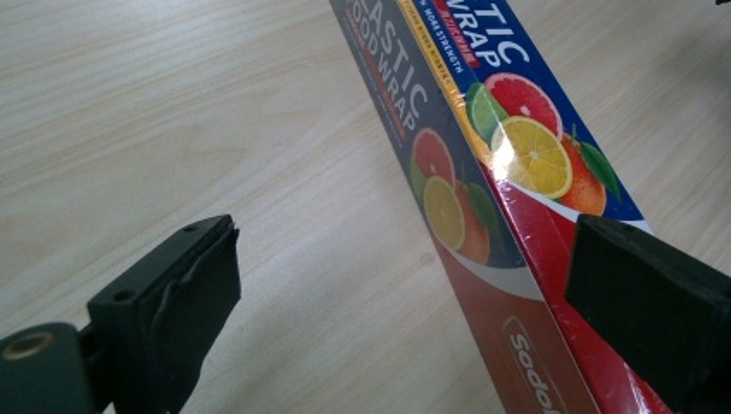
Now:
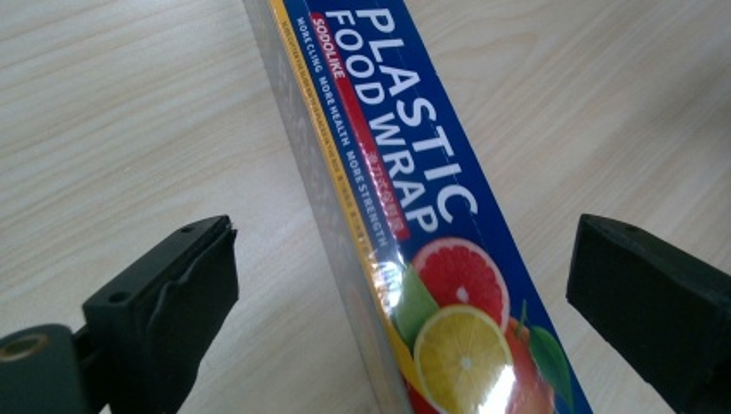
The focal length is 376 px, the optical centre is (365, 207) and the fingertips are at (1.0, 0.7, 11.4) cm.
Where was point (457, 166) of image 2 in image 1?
[510, 30]
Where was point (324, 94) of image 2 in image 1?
out of view
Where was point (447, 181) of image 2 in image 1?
[502, 38]
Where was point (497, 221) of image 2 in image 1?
[548, 74]
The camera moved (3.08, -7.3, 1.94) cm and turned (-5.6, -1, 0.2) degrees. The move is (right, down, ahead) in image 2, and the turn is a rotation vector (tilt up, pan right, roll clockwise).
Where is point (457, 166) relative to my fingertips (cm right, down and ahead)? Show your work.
In image 1: (510, 30)
Lens distortion: small
Corrected for the turn = (510, 30) rotated by (5.6, 1, -0.2) degrees = (525, -19)
Shift in y = -19 - 166 = -185 px
Pixels from centre = -19 - 207 = -226 px
Depth = (focal length · move down - pixels from centre · move ahead) / shift = (376 · (-7.3) - (-226) · 1.94) / (-185) = (-2744.8 - (-438.44)) / (-185) = -2306.36 / (-185) = 12.5 cm
Right of the camera = (x - centre x) · depth / focal length = (457 - 365) · 12.5 / 376 = 3.1 cm
Down from the camera = (y - centre y) · depth / focal length = (166 - 207) · 12.5 / 376 = -1.4 cm
From the fingertips = (right, down, depth) - fingertips = (3.1, -1.4, 12.5) - (1.0, 0.7, 11.4) = (2.1, -2.1, 1.1) cm
Is that point where the fingertips would close? no
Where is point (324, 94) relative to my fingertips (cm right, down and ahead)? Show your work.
In image 1: out of view, so can't triangulate
Depth ≈ 12.1 cm
Right of the camera = (x - centre x) · depth / focal length = (324 - 365) · 12.1 / 376 = -1.3 cm
Down from the camera = (y - centre y) · depth / focal length = (94 - 207) · 12.1 / 376 = -3.6 cm
From the fingertips = (right, down, depth) - fingertips = (-1.3, -3.6, 12.1) - (1.0, 0.7, 11.4) = (-2.3, -4.3, 0.7) cm
Is that point where the fingertips would close? no
